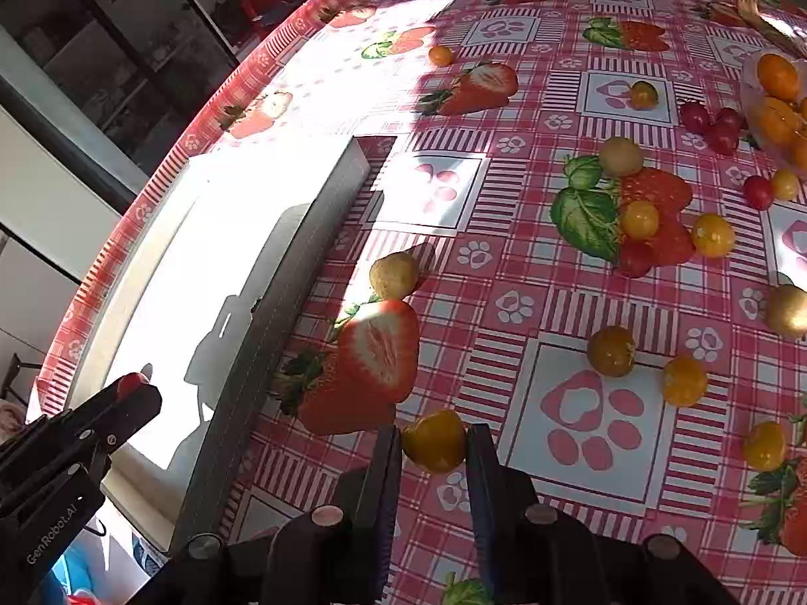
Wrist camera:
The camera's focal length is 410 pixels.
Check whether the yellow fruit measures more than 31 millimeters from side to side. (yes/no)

No

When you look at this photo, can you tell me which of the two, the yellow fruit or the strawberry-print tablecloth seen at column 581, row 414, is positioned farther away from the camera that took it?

strawberry-print tablecloth

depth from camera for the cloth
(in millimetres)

214

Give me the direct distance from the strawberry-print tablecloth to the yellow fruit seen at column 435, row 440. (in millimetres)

84

